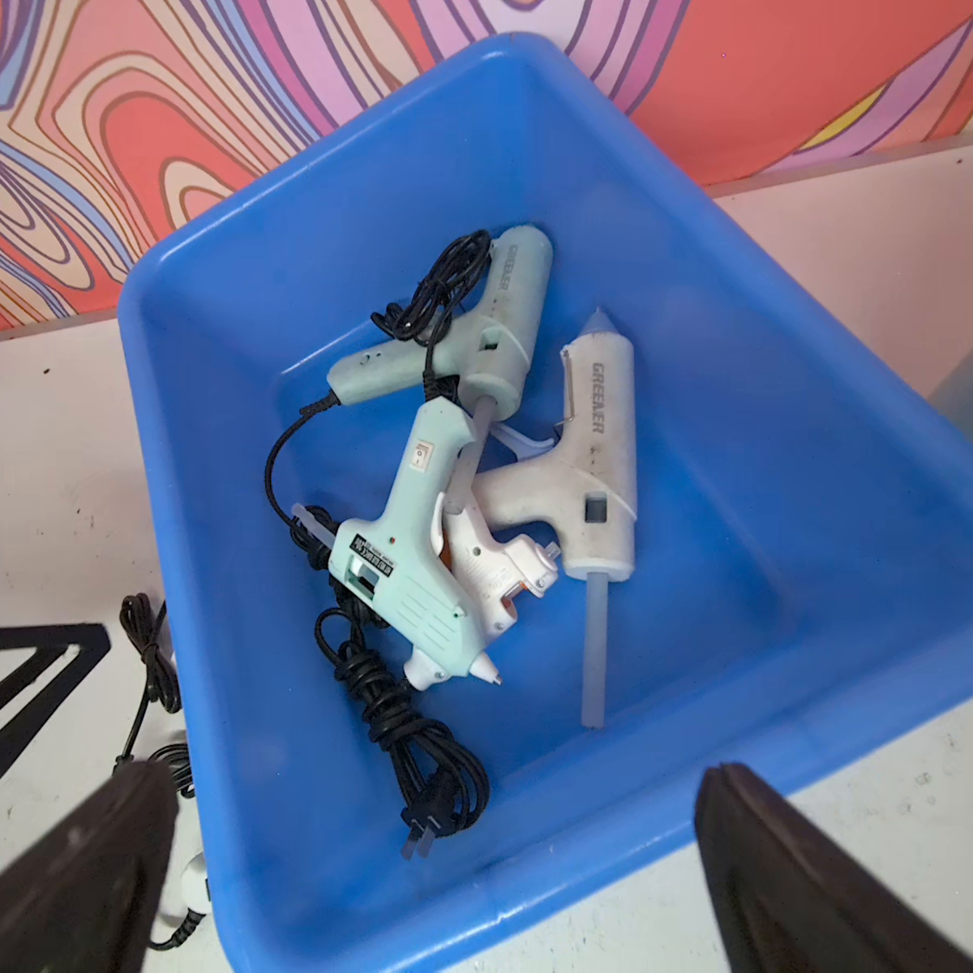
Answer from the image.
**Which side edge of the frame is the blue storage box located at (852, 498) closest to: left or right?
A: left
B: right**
B

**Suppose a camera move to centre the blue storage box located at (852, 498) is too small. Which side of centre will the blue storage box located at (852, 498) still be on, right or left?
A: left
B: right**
B

